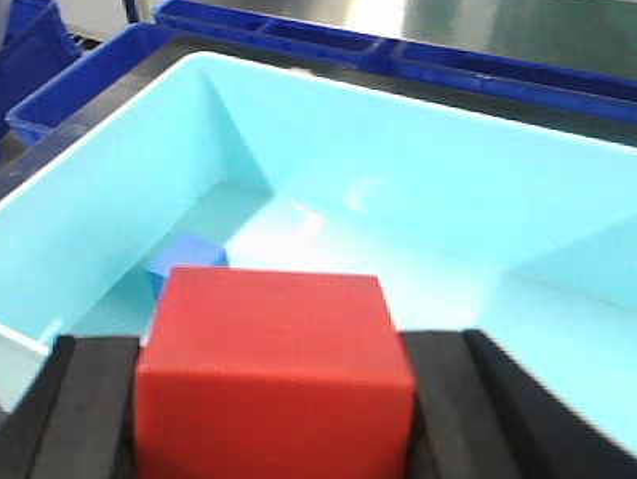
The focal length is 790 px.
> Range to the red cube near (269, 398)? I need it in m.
0.095 m
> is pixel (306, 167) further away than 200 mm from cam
yes
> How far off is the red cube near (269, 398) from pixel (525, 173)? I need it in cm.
36.1 cm
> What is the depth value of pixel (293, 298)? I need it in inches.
4.5 in
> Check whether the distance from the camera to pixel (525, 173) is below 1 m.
yes
